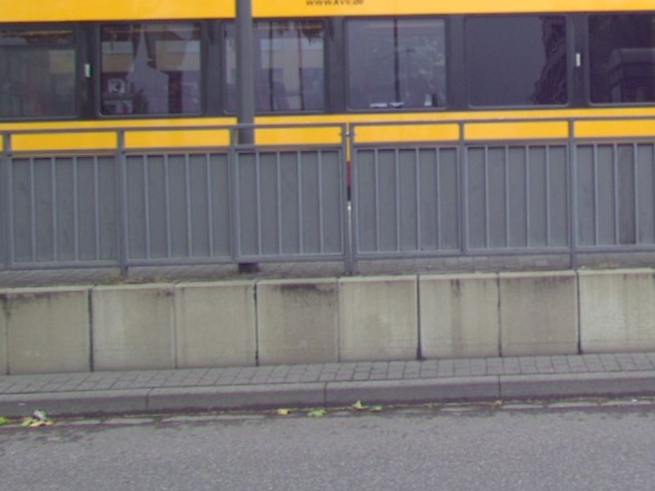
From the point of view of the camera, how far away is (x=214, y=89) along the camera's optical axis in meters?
14.1

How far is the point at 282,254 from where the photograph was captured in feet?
20.3

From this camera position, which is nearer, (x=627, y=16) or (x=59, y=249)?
(x=59, y=249)

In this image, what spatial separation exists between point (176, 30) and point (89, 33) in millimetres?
1855

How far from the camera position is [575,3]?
13.3 metres

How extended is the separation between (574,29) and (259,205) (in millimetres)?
8614

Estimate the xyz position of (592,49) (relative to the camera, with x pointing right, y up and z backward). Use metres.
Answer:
(3.81, 2.71, -13.27)

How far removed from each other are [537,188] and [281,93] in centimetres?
1054

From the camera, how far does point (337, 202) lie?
20.1 ft

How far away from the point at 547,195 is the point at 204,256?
2170 millimetres

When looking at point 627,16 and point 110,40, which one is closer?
point 627,16

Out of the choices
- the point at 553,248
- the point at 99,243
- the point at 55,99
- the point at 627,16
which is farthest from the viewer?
the point at 55,99

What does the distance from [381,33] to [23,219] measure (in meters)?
10.6

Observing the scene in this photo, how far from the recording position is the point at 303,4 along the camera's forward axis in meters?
13.8

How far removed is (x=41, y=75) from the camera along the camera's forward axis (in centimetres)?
1440

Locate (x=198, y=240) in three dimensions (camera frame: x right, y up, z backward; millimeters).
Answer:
(-773, 46, -6275)

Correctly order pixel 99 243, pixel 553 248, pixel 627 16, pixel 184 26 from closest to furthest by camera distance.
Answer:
pixel 553 248 → pixel 99 243 → pixel 627 16 → pixel 184 26

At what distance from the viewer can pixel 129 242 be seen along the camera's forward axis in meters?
6.31

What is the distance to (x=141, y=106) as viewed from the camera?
1426 cm

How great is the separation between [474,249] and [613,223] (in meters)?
0.89

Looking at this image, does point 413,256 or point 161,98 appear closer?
point 413,256

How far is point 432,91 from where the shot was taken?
14.1m

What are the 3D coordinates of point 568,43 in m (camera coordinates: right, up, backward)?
(3.49, 2.82, -13.42)
